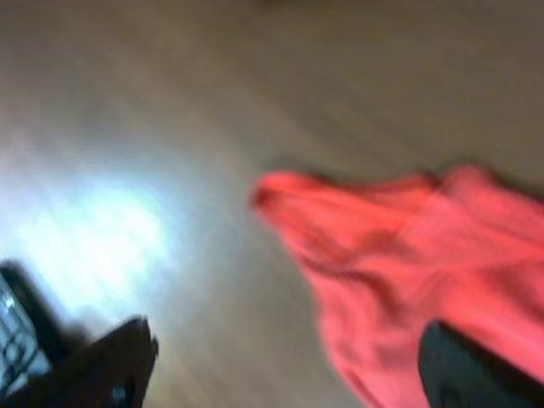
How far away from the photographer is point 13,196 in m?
0.433

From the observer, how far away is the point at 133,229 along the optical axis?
360 millimetres

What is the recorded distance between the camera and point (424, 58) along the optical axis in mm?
268

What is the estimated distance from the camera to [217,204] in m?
0.326

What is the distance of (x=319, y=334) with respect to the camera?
28.1 centimetres

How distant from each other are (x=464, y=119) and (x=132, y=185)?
0.976 feet

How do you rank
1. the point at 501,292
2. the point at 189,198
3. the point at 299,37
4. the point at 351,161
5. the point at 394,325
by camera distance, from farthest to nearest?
the point at 189,198
the point at 299,37
the point at 351,161
the point at 394,325
the point at 501,292

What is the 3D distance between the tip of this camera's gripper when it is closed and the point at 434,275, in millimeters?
190

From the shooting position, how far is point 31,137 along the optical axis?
0.430 m

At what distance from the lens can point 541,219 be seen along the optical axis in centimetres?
22.4

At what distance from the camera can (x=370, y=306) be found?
0.868 ft

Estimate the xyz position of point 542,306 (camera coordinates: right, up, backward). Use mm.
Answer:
(165, -63, -216)

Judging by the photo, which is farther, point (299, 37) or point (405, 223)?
point (299, 37)

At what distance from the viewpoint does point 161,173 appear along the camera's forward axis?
35.2 centimetres

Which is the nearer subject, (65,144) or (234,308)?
(234,308)

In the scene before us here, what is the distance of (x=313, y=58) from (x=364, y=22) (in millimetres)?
48

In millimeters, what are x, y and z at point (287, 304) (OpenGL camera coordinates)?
(12, -80, -293)

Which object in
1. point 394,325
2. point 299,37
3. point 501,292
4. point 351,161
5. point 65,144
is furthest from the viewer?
point 65,144

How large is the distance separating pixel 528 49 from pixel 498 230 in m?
0.126

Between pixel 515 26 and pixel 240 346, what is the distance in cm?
31.5

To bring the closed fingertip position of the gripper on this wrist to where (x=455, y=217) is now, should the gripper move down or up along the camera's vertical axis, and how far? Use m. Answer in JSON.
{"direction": "up", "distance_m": 0.026}

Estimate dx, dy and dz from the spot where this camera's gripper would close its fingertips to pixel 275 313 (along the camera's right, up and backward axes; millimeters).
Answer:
(0, -53, -201)

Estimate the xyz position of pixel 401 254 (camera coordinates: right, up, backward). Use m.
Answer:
(0.093, -0.036, -0.260)

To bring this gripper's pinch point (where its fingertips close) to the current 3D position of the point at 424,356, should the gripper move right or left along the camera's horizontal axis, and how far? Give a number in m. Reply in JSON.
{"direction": "right", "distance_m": 0.035}

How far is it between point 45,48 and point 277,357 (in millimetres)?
430

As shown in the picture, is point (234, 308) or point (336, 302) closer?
point (336, 302)

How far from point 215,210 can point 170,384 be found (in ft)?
0.526
